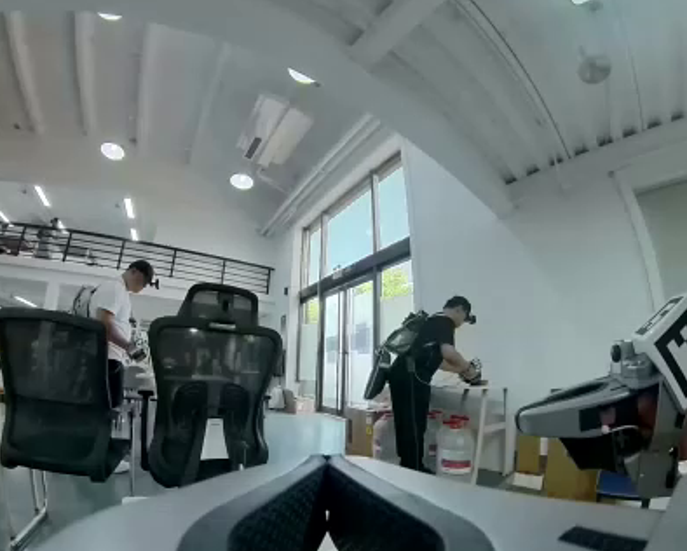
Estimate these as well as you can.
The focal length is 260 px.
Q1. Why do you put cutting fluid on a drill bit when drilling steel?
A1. It cools and lubricates the bit so it cuts cleaner and stays sharp longer.

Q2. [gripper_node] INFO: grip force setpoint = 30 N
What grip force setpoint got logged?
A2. 30 N

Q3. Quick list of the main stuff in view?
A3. Two people, office chairs, water jugs, windows, ceiling lights, railing

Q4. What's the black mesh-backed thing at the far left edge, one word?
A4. Chair

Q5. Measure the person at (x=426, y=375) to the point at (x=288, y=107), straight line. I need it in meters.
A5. Best guess: 4.76 m.

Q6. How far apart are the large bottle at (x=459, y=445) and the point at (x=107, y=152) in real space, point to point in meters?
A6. They're about 7.00 m apart.

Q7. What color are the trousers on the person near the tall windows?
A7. They're black.

